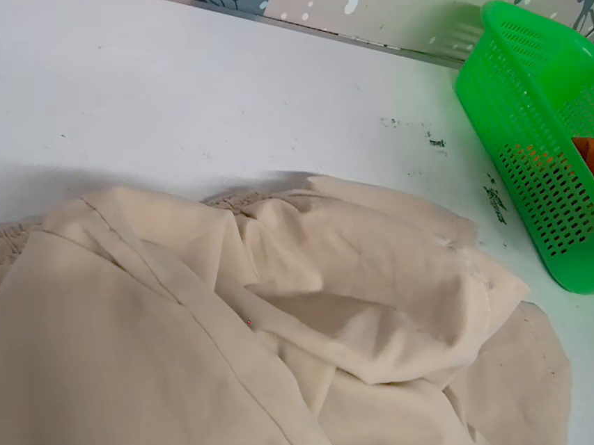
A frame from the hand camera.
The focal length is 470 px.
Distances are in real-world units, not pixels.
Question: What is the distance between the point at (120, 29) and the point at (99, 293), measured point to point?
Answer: They're about 29.8 centimetres apart.

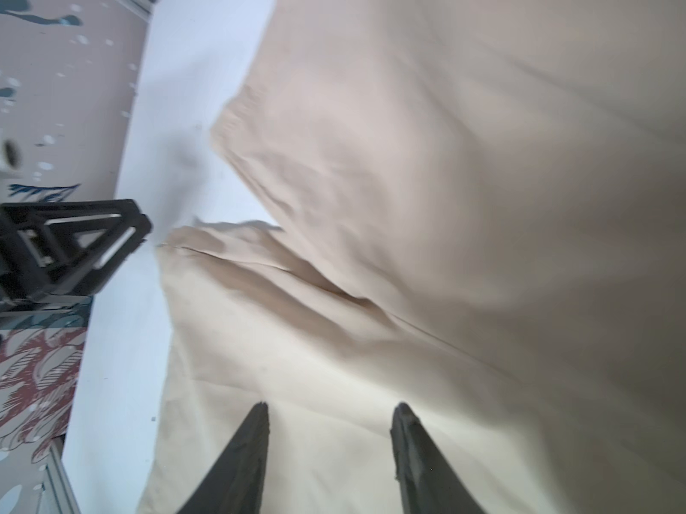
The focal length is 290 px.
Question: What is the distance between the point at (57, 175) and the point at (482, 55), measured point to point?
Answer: They're about 60.0 centimetres apart.

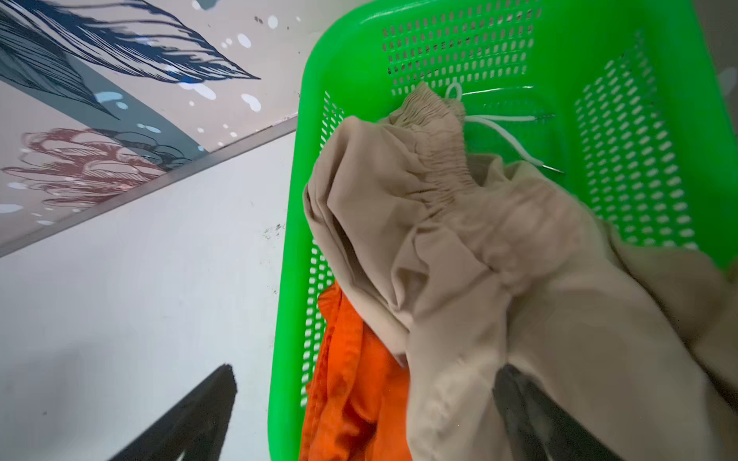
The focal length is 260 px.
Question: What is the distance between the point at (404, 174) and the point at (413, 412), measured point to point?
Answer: They're about 12.6 centimetres apart.

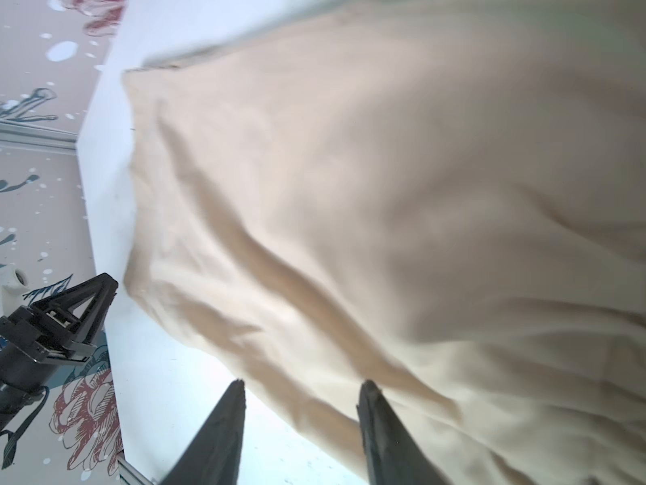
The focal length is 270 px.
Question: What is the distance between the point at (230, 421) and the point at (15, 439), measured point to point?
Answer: They're about 77.2 centimetres apart.

